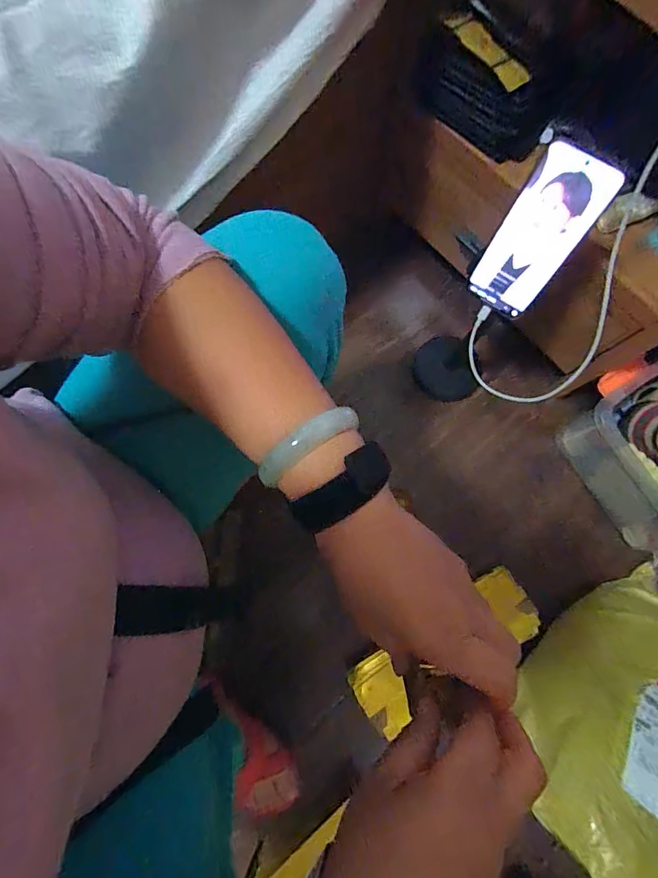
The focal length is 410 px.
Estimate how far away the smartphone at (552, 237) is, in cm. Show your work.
Edges: (592, 155), (496, 311)
Actual span parallel to the image plane: about 18.9 cm
Span in pixels = sqrt((592 - 496)^2 + (311 - 155)^2) = 183 px
Distance from the camera = focal length * actual span / span in pixels = 410 * 18.9 / 183 = 42.3 cm
